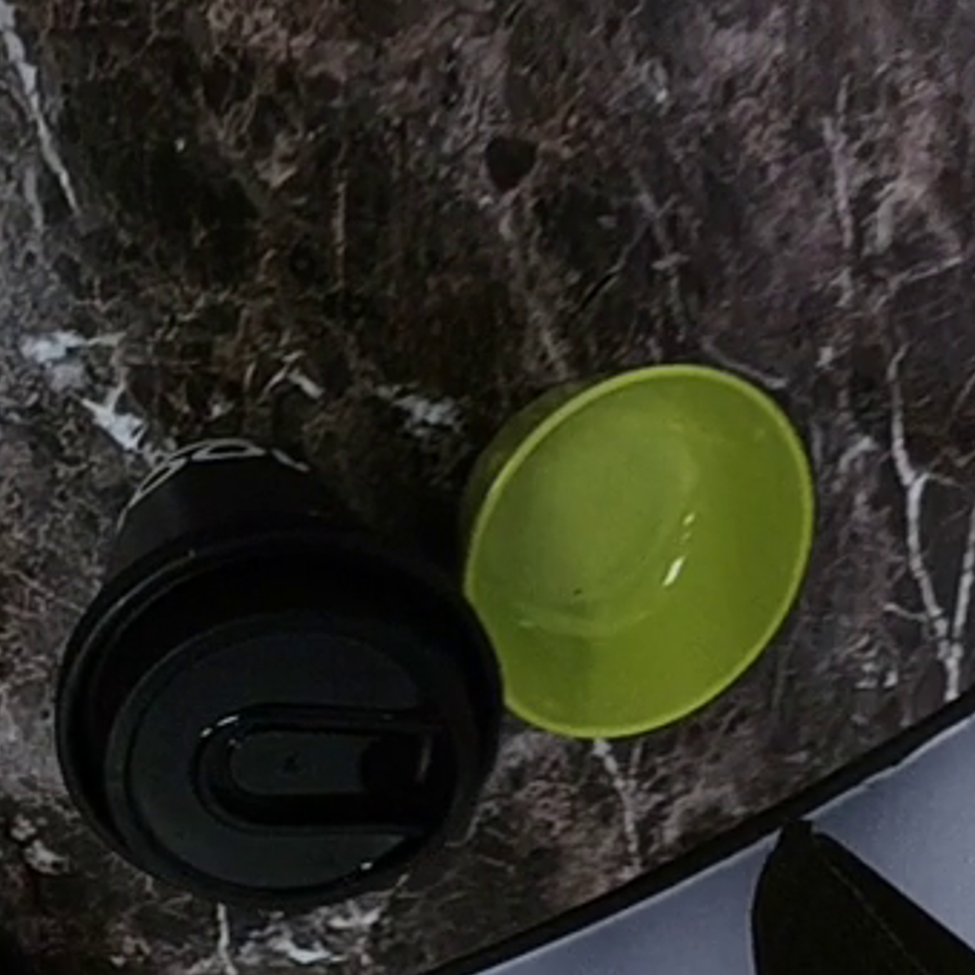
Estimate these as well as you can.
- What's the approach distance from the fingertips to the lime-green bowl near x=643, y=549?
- Approximately 19.4 centimetres.
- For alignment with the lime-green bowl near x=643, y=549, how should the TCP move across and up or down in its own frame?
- Shift 8.6 centimetres right and 8.6 centimetres down.
